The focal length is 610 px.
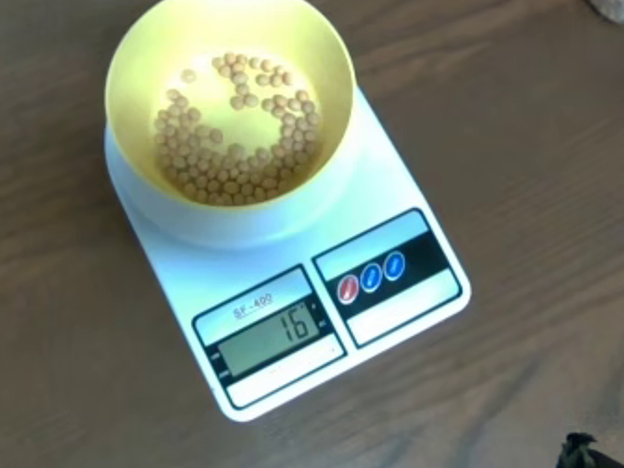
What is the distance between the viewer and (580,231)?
36.8cm

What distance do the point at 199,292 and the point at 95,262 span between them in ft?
0.235

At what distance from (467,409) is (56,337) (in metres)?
0.233

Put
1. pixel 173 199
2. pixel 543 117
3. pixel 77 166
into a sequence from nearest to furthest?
pixel 173 199 → pixel 77 166 → pixel 543 117

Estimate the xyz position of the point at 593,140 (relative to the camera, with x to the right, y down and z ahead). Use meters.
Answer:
(0.171, -0.057, 0.386)

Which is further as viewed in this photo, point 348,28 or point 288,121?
point 348,28

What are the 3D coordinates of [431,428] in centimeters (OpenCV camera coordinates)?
(6.5, 10.6, 33.0)

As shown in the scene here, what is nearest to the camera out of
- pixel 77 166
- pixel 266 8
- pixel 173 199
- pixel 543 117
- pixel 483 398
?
pixel 173 199

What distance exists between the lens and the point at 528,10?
1.346 feet

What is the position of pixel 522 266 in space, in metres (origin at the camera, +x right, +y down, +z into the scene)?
(0.122, 0.019, 0.360)

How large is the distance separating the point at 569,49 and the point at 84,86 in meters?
0.309

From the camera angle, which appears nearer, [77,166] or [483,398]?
[483,398]

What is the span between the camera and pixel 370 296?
0.330m

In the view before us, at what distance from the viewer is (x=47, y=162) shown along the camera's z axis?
0.360 m

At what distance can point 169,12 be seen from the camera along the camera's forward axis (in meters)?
0.302

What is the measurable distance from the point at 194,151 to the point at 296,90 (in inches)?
2.59

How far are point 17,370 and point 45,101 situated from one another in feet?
0.547

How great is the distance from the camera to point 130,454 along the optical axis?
1.033 feet

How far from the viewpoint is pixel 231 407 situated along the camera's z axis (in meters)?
0.310

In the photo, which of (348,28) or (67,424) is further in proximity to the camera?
(348,28)

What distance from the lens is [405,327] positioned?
1.081ft

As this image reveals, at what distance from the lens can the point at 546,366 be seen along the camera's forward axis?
34.3cm

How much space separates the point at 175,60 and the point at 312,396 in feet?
0.644
